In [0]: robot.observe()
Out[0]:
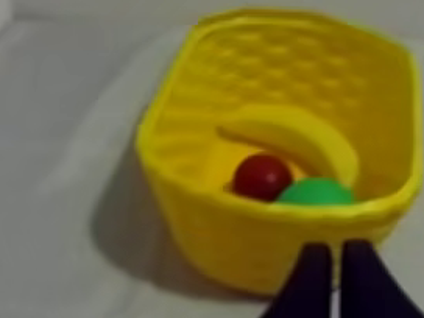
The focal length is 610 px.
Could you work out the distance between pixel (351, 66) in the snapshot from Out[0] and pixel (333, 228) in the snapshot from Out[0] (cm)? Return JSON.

{"result_cm": 21.1}

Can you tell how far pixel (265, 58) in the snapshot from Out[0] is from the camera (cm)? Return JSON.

{"result_cm": 54.8}

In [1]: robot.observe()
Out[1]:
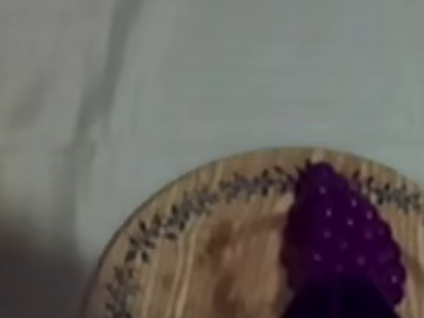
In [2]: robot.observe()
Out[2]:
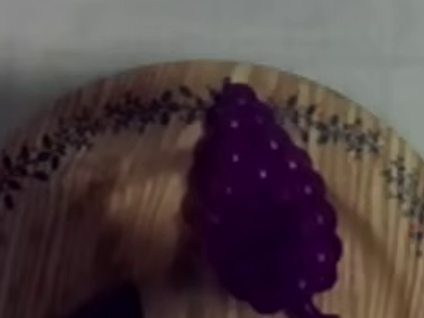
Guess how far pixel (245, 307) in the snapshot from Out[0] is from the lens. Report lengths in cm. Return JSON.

{"result_cm": 43.3}

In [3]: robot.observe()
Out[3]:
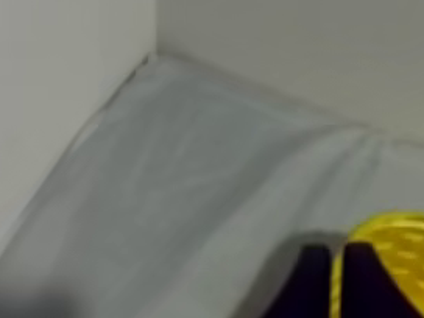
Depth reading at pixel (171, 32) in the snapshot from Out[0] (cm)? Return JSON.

{"result_cm": 72.0}

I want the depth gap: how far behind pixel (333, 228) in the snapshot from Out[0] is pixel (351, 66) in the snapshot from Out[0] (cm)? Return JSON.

{"result_cm": 15.9}

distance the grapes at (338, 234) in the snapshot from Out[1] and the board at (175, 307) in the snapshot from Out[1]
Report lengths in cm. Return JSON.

{"result_cm": 13.8}

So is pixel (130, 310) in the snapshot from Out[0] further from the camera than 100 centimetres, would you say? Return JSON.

{"result": false}

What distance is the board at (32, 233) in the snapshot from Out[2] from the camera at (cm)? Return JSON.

{"result_cm": 34.9}

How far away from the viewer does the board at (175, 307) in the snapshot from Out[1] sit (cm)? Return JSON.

{"result_cm": 44.8}

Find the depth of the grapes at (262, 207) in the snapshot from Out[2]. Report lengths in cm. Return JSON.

{"result_cm": 35.0}

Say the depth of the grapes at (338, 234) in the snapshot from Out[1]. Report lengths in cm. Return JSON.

{"result_cm": 45.8}

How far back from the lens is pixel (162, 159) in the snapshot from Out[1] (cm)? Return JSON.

{"result_cm": 48.5}

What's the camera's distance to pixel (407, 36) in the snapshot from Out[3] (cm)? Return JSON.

{"result_cm": 53.9}

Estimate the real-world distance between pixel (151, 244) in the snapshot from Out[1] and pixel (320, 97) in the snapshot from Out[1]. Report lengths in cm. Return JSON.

{"result_cm": 19.2}

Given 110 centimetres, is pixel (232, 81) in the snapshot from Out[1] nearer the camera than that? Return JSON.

{"result": true}

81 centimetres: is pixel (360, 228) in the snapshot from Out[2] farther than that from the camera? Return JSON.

{"result": false}

